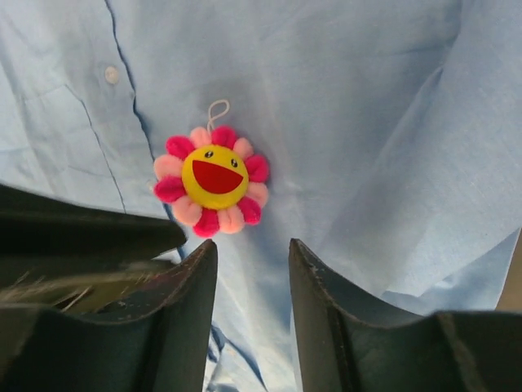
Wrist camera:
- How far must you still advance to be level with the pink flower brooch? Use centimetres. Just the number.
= 4.9
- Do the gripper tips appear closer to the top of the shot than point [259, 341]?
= yes
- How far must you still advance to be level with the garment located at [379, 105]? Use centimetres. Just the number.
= 5.7
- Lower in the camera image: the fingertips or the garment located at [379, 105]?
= the fingertips
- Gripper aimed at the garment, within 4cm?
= no
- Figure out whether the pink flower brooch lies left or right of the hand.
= left
